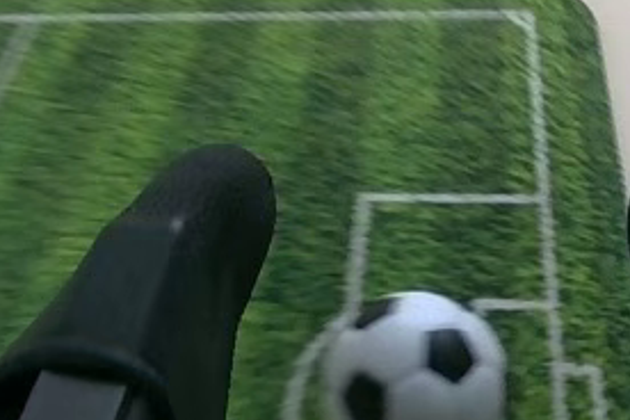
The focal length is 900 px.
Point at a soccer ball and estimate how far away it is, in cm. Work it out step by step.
Location: (416, 366)
Endpoints: (327, 386), (503, 386)
Span in pixels = 503 - 327 = 176 px
True span ≈ 2.4 cm
Distance from the camera = focal length × true span / span in pixels = 900 × 2.4 / 176 = 12.3 cm
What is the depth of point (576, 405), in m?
0.133
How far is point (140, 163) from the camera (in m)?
0.182
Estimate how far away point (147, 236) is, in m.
0.079
